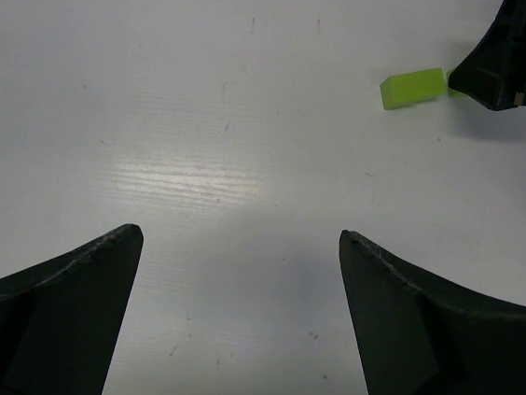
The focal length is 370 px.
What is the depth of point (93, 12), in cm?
35.0
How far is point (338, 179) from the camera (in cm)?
35.0
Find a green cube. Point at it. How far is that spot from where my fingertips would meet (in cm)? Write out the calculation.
Where the fingertips would meet: pixel (237, 236), depth: about 14.9 cm
Green cube: pixel (407, 89), depth: about 33.1 cm
Ahead = object depth - fingertip depth = 33.1 - 14.9 = 18.2 cm
Right of the fingertips: about 14.6 cm
Down from the fingertips: about -11.2 cm
Straight-line distance = sqrt(ahead^2 + right^2 + down^2) = sqrt(18.2^2 + 14.6^2 + (-11.2)^2) = 25.9 cm
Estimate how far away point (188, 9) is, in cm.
35.3
